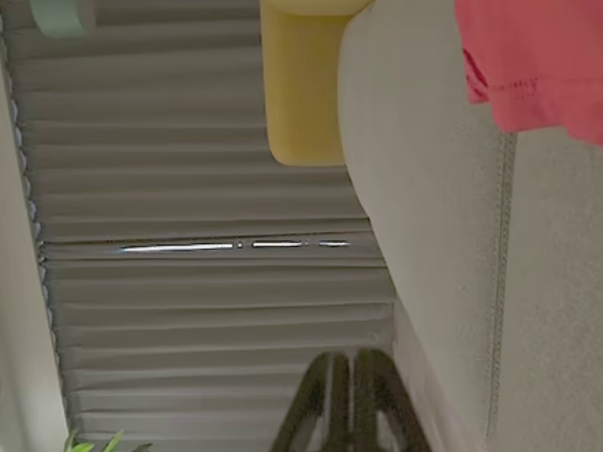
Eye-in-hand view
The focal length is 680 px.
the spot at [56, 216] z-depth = 152.3in
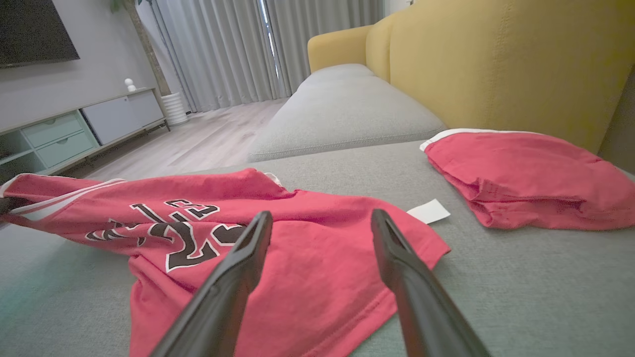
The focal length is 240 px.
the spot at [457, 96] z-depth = 23.6in
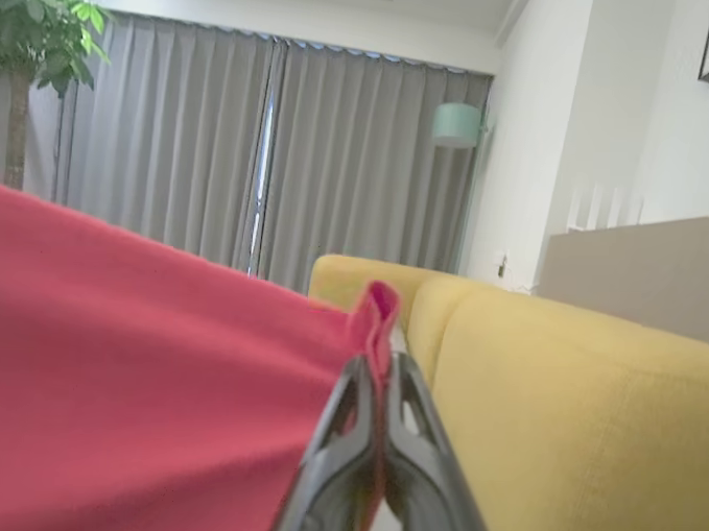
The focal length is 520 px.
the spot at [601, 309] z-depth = 48.8in
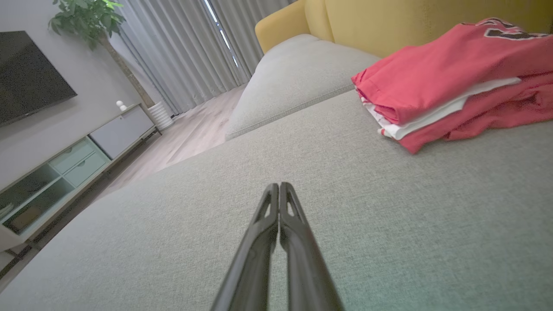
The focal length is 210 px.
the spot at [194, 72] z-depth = 138.3in
